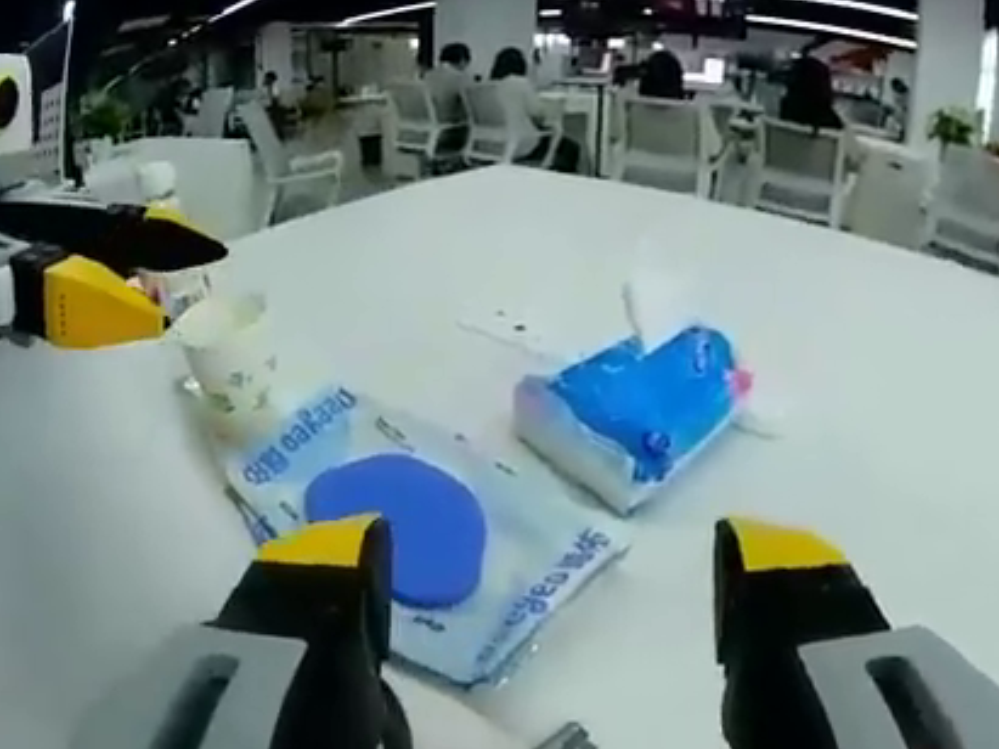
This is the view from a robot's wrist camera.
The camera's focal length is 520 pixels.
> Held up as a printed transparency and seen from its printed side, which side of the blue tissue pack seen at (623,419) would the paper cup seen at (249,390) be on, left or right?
left
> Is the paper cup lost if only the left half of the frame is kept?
no
